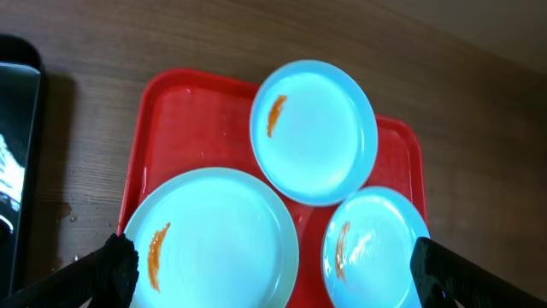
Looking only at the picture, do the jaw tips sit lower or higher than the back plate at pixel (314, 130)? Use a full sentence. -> In the picture, the jaw tips appear lower than the back plate at pixel (314, 130).
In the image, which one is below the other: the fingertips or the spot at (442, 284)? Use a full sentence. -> In the image, the spot at (442, 284) is below the fingertips.
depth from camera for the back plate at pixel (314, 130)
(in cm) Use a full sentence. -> The back plate has a depth from the camera of 37.0 centimetres.
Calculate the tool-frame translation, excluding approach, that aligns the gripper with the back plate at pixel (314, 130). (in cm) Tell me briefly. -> Move 5.3 centimetres to the right and 6.1 centimetres down.
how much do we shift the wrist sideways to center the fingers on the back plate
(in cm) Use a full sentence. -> The left-right offset of the back plate with respect to the end effector is 5.3 centimetres to the right.
